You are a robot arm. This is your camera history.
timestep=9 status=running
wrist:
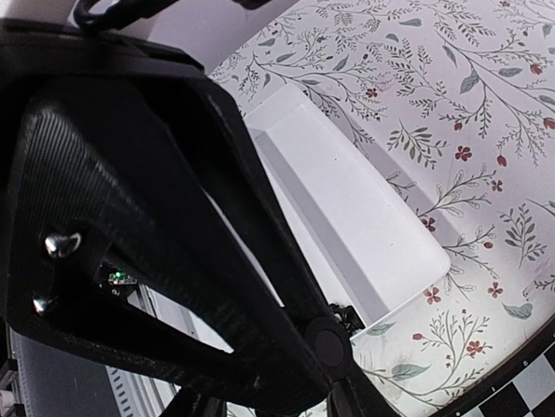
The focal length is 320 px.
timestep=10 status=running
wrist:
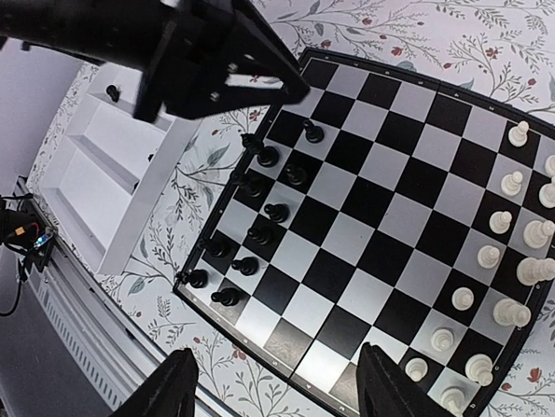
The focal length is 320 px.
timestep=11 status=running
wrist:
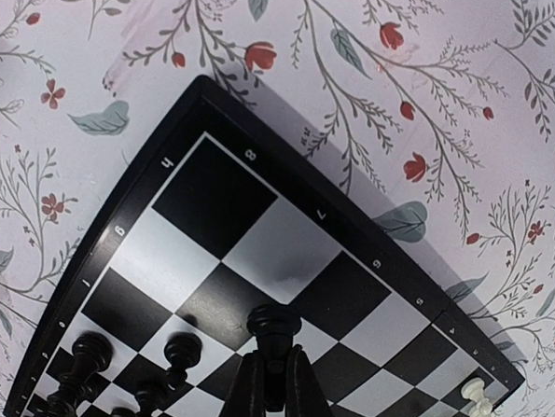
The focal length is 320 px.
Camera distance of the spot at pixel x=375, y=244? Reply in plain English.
The camera is separated from the spot at pixel x=375, y=244 by 12 cm.
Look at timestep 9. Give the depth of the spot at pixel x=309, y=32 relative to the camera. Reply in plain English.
The spot at pixel x=309, y=32 is at a depth of 43 cm.
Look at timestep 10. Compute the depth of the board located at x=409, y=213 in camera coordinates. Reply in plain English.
The board located at x=409, y=213 has a depth from the camera of 22 cm.
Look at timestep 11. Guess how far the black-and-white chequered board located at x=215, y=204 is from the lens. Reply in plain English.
Seen from the camera, the black-and-white chequered board located at x=215, y=204 lies at a depth of 11 cm.
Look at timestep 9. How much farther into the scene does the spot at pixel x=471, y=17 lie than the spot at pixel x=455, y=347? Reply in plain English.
The extra depth of the spot at pixel x=471, y=17 over the spot at pixel x=455, y=347 is 9 cm.
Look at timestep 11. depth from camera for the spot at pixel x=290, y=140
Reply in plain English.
From the lens, the spot at pixel x=290, y=140 is about 12 cm away.
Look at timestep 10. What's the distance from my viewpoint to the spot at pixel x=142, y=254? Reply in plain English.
The camera sees the spot at pixel x=142, y=254 at a depth of 34 cm.
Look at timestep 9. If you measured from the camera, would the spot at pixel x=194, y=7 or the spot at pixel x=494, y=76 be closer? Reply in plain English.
Measured from the camera, the closer of the spot at pixel x=194, y=7 and the spot at pixel x=494, y=76 is the spot at pixel x=494, y=76.
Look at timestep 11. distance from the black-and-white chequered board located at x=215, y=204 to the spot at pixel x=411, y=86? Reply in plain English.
The straight-line distance between the black-and-white chequered board located at x=215, y=204 and the spot at pixel x=411, y=86 is 9 cm.
